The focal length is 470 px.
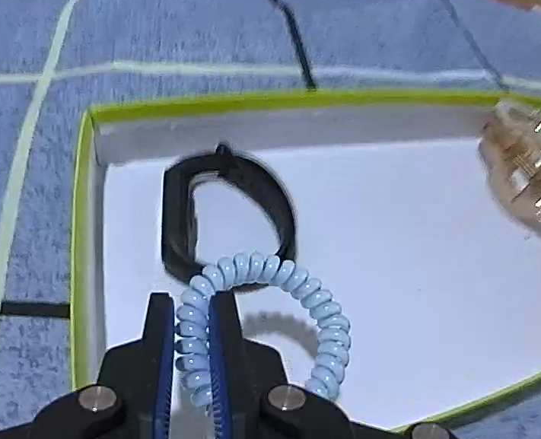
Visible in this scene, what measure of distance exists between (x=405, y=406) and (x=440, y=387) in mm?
18

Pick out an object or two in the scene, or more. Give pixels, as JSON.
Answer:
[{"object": "light-blue coil hair tie", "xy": [316, 310]}, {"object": "black band", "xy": [234, 211]}]

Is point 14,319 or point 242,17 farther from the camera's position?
point 242,17

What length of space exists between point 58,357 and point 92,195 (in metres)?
0.068

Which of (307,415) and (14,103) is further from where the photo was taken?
(14,103)

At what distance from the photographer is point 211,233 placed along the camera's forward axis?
196 millimetres

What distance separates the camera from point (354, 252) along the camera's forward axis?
201 millimetres

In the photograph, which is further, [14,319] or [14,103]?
[14,103]

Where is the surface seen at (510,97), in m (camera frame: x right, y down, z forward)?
(0.147, -0.069, 0.249)

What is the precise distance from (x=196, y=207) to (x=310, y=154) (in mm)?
67

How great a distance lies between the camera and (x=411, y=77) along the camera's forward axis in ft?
0.983

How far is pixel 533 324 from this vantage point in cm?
19.0

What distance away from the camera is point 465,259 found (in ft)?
0.680

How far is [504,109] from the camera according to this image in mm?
237

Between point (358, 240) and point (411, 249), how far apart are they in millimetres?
25

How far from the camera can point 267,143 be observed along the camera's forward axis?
226mm

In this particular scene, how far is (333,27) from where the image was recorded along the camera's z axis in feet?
1.047

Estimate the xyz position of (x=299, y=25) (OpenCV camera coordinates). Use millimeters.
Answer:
(24, -136, 312)
